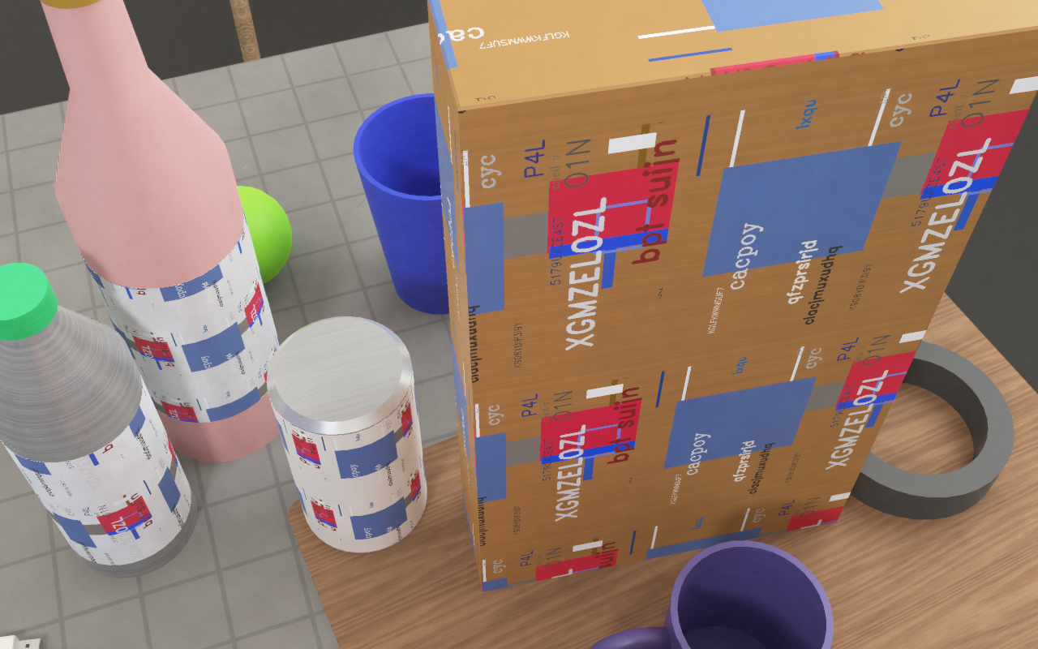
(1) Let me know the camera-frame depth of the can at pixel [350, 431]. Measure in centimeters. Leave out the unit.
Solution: 50.2
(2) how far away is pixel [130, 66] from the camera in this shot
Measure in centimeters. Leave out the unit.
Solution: 45.3
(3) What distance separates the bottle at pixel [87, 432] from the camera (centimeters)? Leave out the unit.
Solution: 49.2
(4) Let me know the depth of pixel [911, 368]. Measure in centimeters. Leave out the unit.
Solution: 65.2
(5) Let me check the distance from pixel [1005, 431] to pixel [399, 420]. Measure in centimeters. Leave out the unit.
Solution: 33.0
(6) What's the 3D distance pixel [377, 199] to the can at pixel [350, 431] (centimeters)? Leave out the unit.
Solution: 16.3
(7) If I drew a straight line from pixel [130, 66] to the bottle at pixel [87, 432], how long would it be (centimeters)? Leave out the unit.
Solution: 15.7
